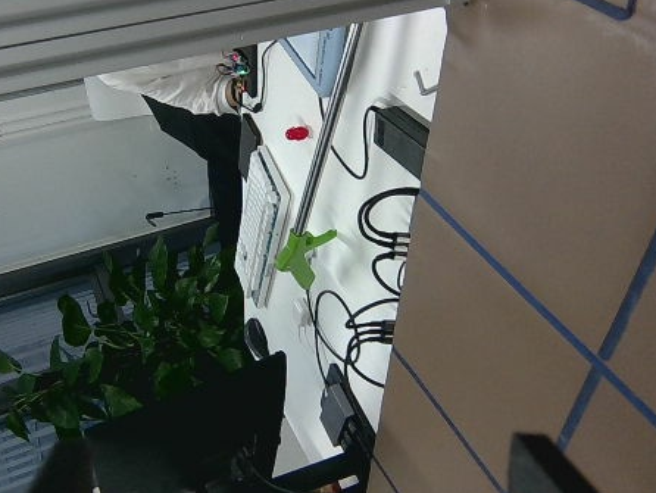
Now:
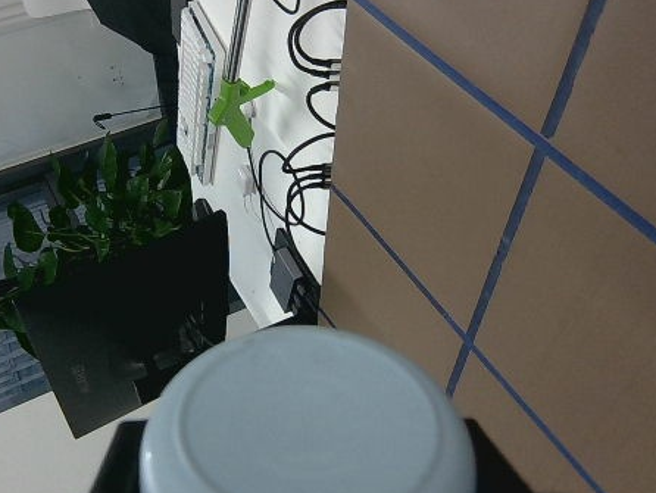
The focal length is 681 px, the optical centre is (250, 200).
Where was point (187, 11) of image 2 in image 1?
[256, 154]
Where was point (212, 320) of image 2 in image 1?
[263, 450]
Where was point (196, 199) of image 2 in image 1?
[248, 318]
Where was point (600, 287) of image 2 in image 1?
out of view
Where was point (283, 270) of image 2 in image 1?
[334, 404]
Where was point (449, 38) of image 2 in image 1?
[513, 254]
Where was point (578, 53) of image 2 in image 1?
[632, 298]
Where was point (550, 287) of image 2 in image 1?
[606, 492]
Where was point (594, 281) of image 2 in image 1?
out of view
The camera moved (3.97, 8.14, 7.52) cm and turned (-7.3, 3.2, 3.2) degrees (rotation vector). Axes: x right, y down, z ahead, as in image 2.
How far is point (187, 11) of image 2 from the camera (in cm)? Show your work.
In image 1: (256, 154)
Lens distortion: small
Corrected for the turn = (256, 154) rotated by (7.3, -3.2, -3.2) degrees = (213, 66)
Disparity in y = 66 − 11 = 55 px
Pixels from centre = 66 − 200 = -134 px
Depth = (focal length × move down − pixels from centre × move ahead) ÷ disparity = (681 × 8.14 − (-134) × 7.52) ÷ 55 = (5543.34 − (-1007.68)) ÷ 55 = 6551.02 ÷ 55 = 119.1 cm
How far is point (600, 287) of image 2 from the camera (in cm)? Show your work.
In image 1: out of view, so can't triangulate
Depth by eye ≈ 46.1 cm
